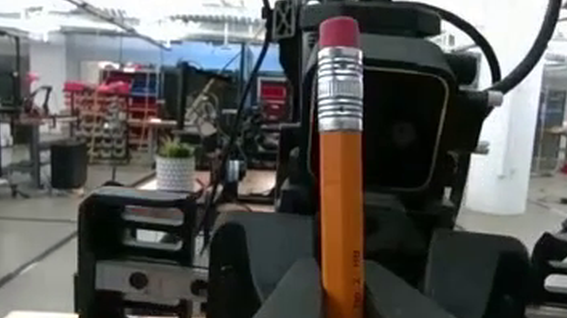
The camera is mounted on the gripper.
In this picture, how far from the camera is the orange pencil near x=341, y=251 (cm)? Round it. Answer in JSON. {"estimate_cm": 9}
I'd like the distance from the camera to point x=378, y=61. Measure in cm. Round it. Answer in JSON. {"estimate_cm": 18}
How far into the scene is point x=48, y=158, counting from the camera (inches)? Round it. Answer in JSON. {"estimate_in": 212}
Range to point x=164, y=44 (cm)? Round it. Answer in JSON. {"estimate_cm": 522}
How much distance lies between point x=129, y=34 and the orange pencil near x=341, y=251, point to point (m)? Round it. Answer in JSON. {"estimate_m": 5.46}
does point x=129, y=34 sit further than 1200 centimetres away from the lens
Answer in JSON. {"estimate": false}
